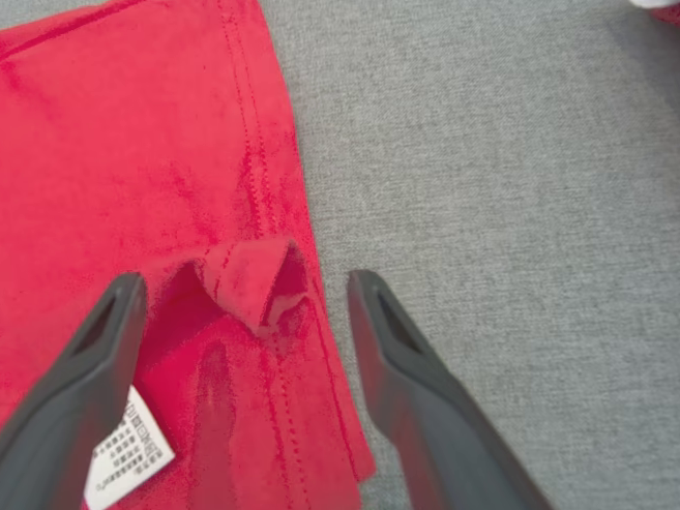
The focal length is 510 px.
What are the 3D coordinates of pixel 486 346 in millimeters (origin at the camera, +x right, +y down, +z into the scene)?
(43, 27, 167)

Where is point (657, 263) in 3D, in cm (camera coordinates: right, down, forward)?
(9.4, 0.2, 17.6)

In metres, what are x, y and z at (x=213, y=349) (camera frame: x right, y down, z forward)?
(-0.037, 0.028, 0.148)

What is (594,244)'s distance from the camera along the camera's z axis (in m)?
0.177

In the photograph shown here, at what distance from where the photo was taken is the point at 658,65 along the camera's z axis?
201 millimetres

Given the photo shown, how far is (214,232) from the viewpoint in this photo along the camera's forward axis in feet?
0.567

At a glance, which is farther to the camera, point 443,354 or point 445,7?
point 445,7

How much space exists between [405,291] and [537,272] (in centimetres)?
4.0

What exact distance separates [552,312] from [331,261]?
2.64 inches

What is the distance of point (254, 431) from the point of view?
0.477ft

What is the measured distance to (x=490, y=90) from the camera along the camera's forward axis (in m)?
0.198

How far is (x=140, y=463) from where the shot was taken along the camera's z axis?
5.10 inches

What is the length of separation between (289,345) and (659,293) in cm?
11.1

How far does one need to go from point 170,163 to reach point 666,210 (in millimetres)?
164

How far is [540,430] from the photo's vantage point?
0.525 ft

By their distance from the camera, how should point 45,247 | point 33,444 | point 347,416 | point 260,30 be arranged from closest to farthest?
point 33,444, point 347,416, point 45,247, point 260,30

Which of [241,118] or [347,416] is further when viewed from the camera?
[241,118]

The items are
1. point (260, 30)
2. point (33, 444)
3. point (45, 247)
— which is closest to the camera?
point (33, 444)

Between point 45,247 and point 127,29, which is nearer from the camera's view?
point 45,247

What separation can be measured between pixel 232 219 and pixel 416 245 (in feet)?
0.203

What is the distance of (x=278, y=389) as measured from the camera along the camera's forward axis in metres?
0.149

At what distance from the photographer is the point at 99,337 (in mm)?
83

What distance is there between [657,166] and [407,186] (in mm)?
78
